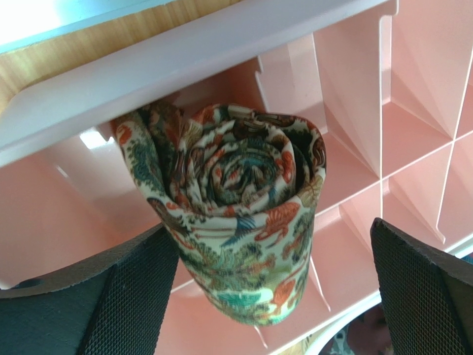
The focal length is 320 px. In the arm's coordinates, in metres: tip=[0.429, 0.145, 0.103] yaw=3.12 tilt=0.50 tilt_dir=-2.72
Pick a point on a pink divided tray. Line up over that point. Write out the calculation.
Pink divided tray: at (417, 104)
Going straight down, the gripper lands at: (216, 133)
Gap right in the image ≈ 0.144 m
Gap up in the image ≈ 0.006 m
Image right, in the arm's axes = (cos(yaw), sin(yaw)) = (cos(3.12), sin(3.12)) = (-1.000, 0.022)
Image up, in the arm's axes = (-sin(yaw), cos(yaw)) = (-0.022, -1.000)
Move = gap right * image right + gap up * image up = 0.144 * (-1.000, 0.022) + 0.006 * (-0.022, -1.000) = (-0.144, -0.003) m
Target = tip + move = (0.429, 0.145) + (-0.144, -0.003) = (0.285, 0.142) m
Length of the move = sqrt((-0.144)^2 + (-0.003)^2) = 0.144 m
Lined up already (within 0.02 m)? 0.144 >= 0.02, so no
